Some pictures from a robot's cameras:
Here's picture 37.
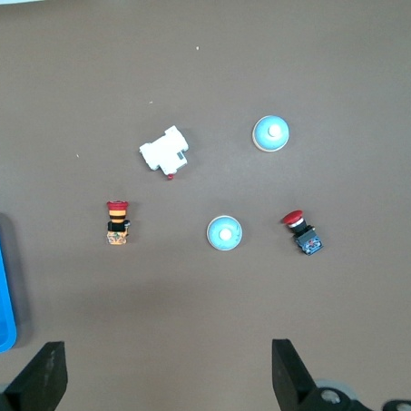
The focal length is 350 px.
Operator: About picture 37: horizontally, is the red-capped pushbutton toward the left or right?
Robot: right
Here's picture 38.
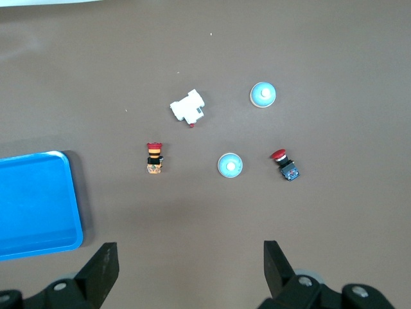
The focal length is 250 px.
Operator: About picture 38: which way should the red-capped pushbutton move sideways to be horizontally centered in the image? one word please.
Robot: left
